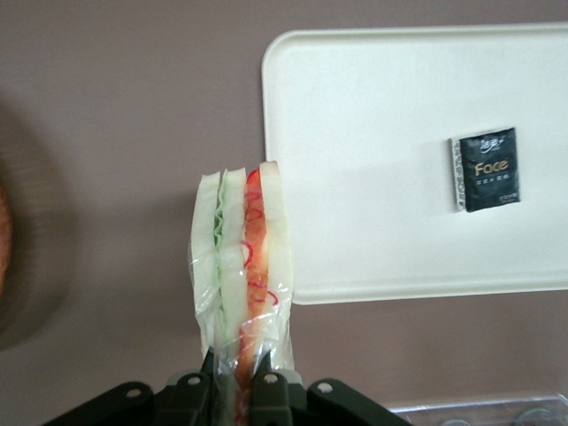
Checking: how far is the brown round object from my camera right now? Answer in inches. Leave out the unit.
12.9
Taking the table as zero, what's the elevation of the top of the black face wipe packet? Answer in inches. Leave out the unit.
1.4
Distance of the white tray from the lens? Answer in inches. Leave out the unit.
13.3
